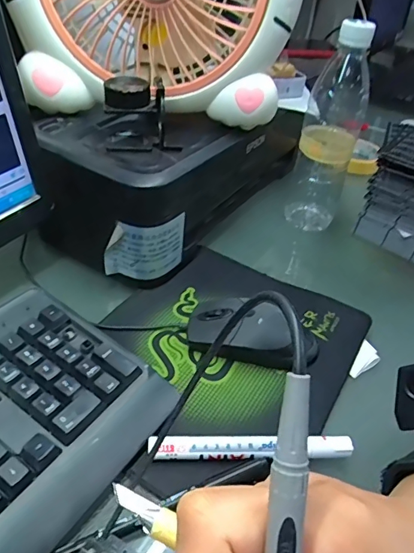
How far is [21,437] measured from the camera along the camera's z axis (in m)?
0.29

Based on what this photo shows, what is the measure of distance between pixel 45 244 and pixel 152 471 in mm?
281

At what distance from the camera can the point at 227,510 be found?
0.12m

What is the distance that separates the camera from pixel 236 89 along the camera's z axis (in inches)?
16.93

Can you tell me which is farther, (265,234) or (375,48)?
(375,48)

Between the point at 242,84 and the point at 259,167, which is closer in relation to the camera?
the point at 242,84

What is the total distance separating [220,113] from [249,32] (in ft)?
0.26

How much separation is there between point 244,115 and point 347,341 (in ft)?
0.78

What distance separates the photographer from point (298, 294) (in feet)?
1.50

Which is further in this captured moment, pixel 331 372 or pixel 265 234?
pixel 265 234

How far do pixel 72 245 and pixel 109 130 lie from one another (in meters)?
0.12

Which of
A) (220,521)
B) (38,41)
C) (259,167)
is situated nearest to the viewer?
(220,521)

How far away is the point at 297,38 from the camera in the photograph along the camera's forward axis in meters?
1.61

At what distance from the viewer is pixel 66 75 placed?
16.23 inches

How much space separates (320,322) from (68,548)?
10.76 inches

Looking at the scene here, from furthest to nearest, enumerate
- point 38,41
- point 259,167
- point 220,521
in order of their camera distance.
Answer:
point 259,167 > point 38,41 > point 220,521

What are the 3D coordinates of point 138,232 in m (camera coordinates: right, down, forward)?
(-0.061, -0.040, 0.401)

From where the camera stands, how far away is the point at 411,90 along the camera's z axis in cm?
94.9

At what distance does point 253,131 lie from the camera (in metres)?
0.49

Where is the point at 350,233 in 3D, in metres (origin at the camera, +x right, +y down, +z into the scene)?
(0.180, -0.055, 0.559)

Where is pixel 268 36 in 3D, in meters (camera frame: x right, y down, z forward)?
(0.057, -0.219, 0.407)

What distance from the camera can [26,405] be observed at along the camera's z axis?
301 mm

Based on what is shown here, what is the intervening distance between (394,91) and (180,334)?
84.9cm
